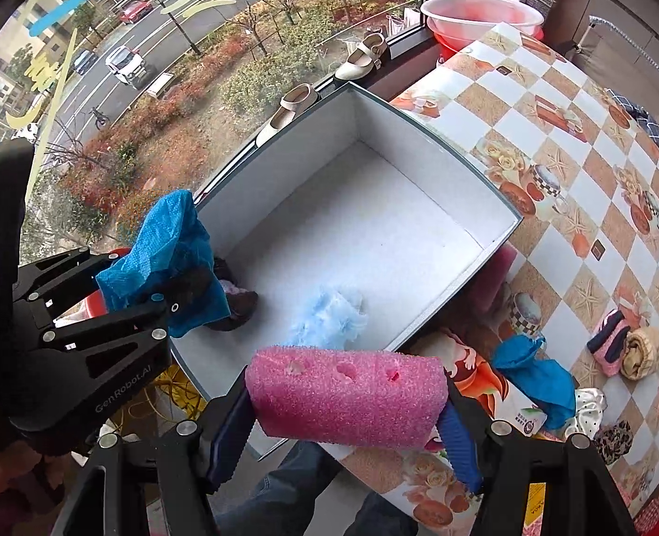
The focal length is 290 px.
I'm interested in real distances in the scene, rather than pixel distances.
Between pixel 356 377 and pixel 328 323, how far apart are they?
0.162 metres

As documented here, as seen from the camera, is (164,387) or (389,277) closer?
(389,277)

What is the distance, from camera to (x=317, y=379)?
8.8cm

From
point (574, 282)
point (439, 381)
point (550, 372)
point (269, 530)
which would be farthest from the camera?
point (269, 530)

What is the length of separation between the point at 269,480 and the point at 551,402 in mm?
496

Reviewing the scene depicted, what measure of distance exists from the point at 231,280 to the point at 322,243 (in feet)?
0.344

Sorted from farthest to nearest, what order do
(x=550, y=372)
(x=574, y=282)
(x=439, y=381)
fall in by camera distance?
1. (x=574, y=282)
2. (x=550, y=372)
3. (x=439, y=381)

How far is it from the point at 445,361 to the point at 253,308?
0.646ft

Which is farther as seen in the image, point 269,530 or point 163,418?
point 163,418

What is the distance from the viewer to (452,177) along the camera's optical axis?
0.772 ft

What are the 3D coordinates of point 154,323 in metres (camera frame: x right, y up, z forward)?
(-0.085, -0.025, 0.121)

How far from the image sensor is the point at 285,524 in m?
0.304

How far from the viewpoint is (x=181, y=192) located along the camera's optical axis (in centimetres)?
14.3

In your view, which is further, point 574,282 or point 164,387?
point 164,387

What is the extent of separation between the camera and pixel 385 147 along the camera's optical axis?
11.73 inches

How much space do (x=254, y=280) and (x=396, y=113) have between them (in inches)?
8.86

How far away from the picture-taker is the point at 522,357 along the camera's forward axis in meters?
0.200

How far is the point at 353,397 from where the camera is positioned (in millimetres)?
85

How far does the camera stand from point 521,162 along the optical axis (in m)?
0.292

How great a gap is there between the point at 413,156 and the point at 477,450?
10.41 inches

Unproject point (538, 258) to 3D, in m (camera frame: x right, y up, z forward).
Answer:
(0.234, 0.016, 0.266)

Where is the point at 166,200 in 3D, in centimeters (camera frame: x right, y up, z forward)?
(-9.1, 3.9, 14.1)

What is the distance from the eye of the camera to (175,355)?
8.23 inches
